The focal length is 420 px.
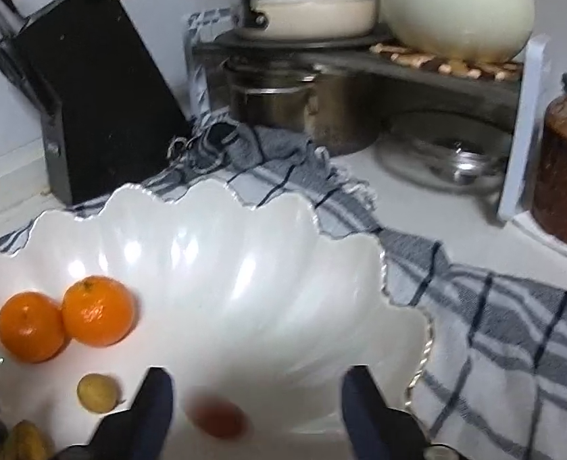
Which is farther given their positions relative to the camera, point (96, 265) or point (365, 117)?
point (365, 117)

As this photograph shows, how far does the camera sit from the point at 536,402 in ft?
0.63

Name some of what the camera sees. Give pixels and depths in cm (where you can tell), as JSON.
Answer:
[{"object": "checked cloth", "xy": [553, 342], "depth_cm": 23.1}, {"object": "blurred red fruit", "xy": [219, 417]}]

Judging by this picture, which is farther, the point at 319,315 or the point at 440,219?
the point at 440,219

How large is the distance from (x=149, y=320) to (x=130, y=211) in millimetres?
79

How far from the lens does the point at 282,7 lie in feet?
1.29

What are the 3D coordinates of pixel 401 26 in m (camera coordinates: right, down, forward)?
(0.117, -0.201, 0.365)

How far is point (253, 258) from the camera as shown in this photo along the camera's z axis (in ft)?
0.88

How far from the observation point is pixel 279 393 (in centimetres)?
21.3

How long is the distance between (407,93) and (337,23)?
0.14 metres

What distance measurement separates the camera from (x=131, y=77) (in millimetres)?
383

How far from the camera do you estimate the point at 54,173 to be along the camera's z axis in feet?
1.34

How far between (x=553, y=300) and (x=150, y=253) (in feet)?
0.94

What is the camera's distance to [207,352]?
241mm

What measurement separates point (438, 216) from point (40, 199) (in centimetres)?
43.8

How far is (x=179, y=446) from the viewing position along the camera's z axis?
0.19m

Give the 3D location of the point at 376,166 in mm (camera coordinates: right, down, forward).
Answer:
(104, -72, 459)

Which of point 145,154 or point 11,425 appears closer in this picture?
point 11,425
